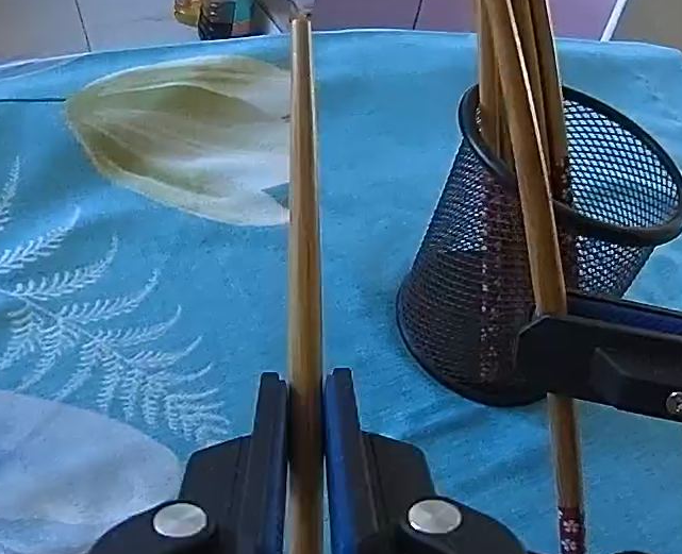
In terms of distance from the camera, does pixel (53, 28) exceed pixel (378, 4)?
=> yes
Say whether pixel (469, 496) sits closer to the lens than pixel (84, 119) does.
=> yes
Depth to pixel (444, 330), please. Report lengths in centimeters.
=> 24.4 cm
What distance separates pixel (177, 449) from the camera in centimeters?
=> 20.6 cm
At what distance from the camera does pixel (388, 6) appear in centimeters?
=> 122.8 cm
